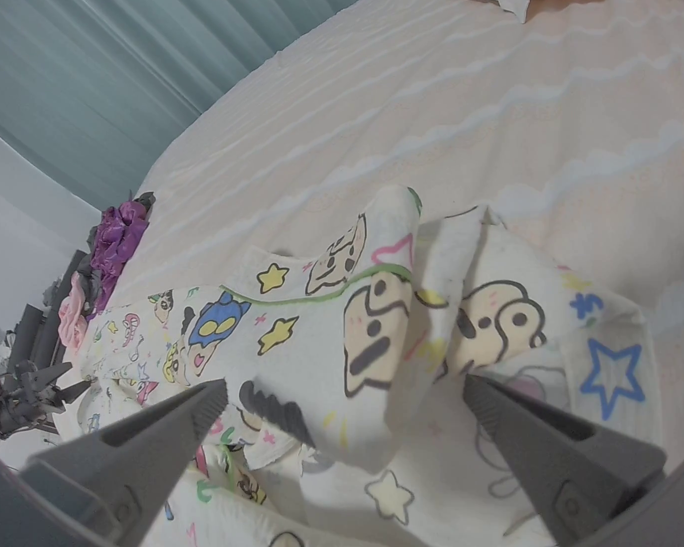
### camera to the spot at pixel <137, 162> distance pls
Use mm.
It's 1462 mm away.

### please estimate depth for the spot at pixel <435, 325>
Use mm.
The spot at pixel <435, 325> sits about 85 mm away.

### Which has the larger distance to the camera, the spot at pixel <235, 63> or the spot at pixel <423, 186>?
The spot at pixel <235, 63> is farther.

